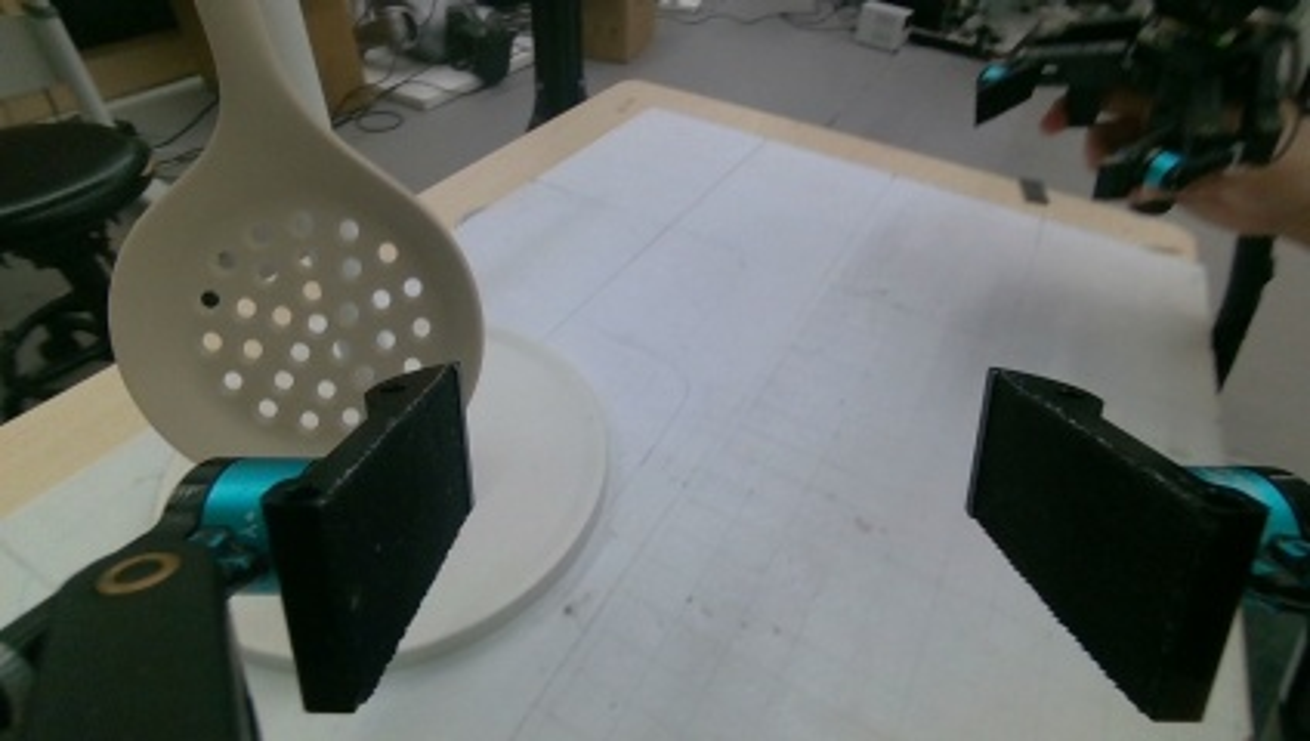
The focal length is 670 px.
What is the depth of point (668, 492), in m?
0.34
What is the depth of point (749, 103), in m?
2.34
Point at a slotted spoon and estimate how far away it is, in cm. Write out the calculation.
Position in the image: (291, 291)
Edge pixels: (123, 375), (372, 167)
Apparent size = √((372 − 123)² + (375 − 167)²) = 324 px
Actual size ≈ 9.8 cm
Depth = focal length × actual size ÷ apparent size = 670 × 9.8 ÷ 324 = 20.3 cm
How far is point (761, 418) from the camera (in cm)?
37.6
